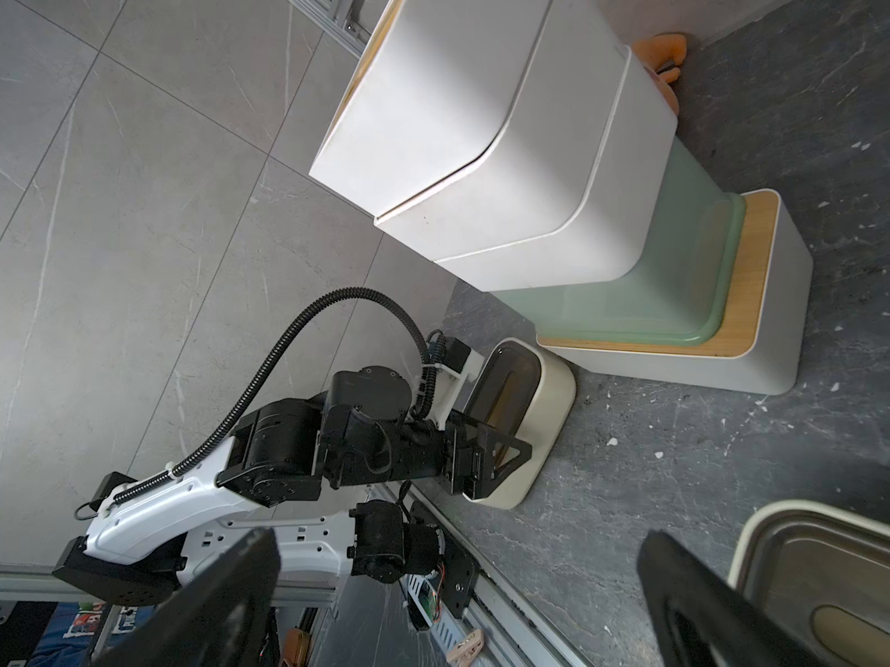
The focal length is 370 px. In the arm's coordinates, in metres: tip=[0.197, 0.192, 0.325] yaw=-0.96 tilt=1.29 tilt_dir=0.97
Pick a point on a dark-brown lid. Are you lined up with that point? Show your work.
Dark-brown lid: at (515, 377)
Going straight down, the gripper lands at: (787, 608)
Error right in the picture ~ -0.193 m
Error up in the picture ~ 0.234 m
Picture right, in the arm's axes = (cos(yaw), sin(yaw)) = (cos(-0.96), sin(-0.96)) = (0.574, -0.819)
Picture up, in the arm's axes = (-sin(yaw), cos(yaw)) = (0.819, 0.574)
Move = error right * picture right + error up * picture up = -0.193 * (0.574, -0.819) + 0.234 * (0.819, 0.574) = (0.081, 0.292) m
New position = tip + move = (0.197, 0.192) + (0.081, 0.292) = (0.278, 0.484) m
Length of the move = sqrt(0.081**2 + 0.292**2) = 0.303 m
Lined up (within 0.02 m)? 0.303 >= 0.02, so no
